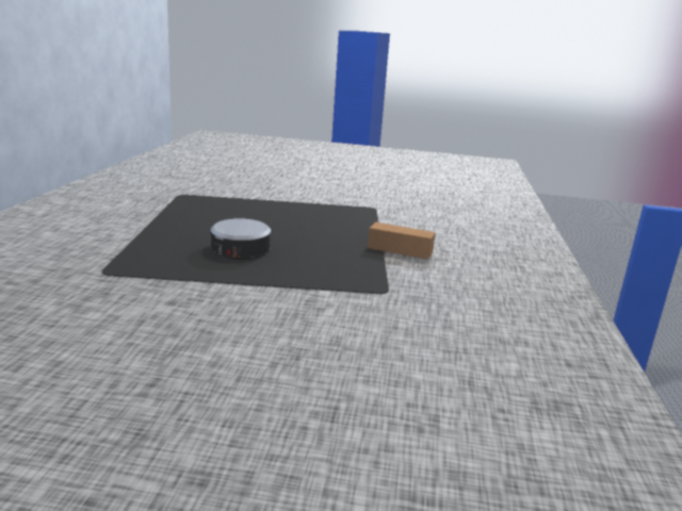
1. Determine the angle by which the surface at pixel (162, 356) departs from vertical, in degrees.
90
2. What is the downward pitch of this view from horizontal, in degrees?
21
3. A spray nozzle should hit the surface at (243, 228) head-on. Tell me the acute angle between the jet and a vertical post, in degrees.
0
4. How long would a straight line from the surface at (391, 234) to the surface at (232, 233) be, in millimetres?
235
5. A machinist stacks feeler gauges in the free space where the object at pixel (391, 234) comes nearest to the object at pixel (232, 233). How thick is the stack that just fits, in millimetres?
149
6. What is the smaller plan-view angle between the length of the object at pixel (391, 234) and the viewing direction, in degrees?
72
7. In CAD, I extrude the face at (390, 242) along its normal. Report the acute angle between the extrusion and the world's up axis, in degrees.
90
